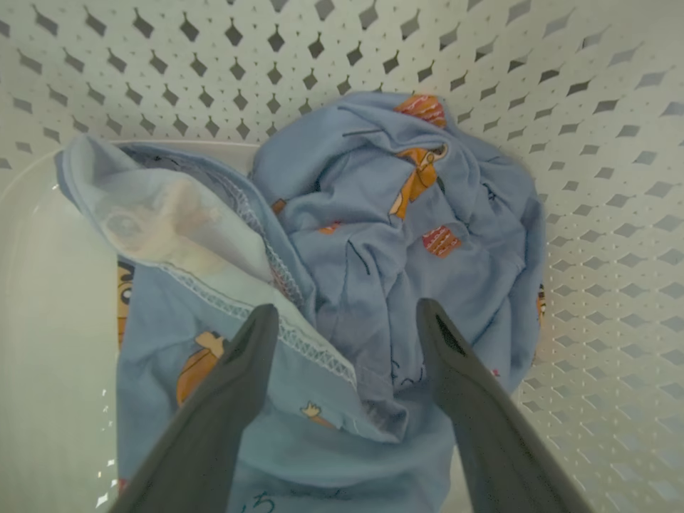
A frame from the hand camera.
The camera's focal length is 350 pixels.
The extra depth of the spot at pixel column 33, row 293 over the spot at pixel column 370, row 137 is 2.5 cm.
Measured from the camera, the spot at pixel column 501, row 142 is 14.1 cm away.
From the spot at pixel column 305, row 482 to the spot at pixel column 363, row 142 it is 11.9 cm.
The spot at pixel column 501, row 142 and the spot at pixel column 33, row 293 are 20.1 cm apart.
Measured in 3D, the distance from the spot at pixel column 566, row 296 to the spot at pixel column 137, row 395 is 18.4 cm.
